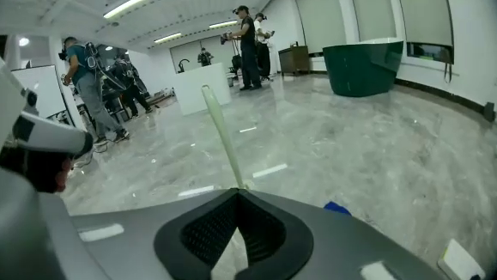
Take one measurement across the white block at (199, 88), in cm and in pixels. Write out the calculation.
Physical span: about 70.6 cm
Edges: (176, 95), (227, 81)
Span in pixels = sqrt((227 - 176)^2 + (95 - 81)^2) = 53 px
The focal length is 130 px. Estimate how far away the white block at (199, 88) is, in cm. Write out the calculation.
Depth = focal length * physical span / span in pixels = 130 * 70.6 / 53 = 173.2 cm
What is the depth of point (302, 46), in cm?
274.4
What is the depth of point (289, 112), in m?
1.019
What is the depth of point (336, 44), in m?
2.189
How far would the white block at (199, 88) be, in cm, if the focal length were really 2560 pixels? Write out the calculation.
Depth = focal length * physical span / span in pixels = 2560 * 70.6 / 53 = 3410.1 cm
